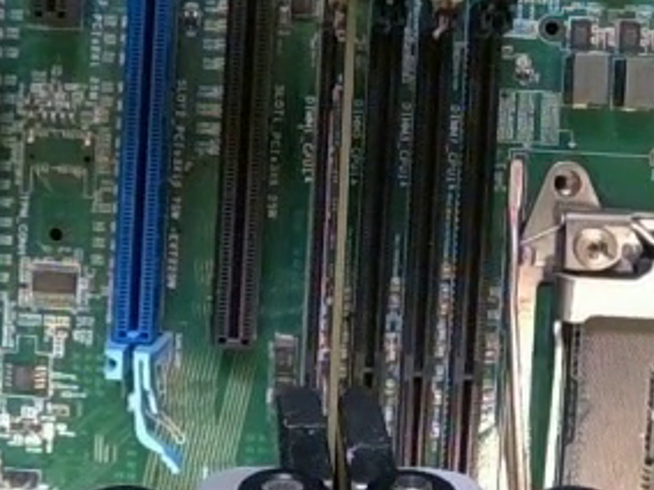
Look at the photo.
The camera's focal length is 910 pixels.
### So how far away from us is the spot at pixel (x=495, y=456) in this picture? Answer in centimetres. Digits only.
19.7

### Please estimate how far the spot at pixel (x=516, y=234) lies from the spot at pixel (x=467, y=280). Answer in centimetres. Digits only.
1.4

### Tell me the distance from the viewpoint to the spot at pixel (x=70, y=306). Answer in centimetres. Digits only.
19.3

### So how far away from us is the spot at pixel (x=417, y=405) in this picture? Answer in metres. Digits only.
0.195

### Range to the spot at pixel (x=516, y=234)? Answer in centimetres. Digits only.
19.2

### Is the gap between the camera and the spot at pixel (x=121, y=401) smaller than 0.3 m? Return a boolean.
True

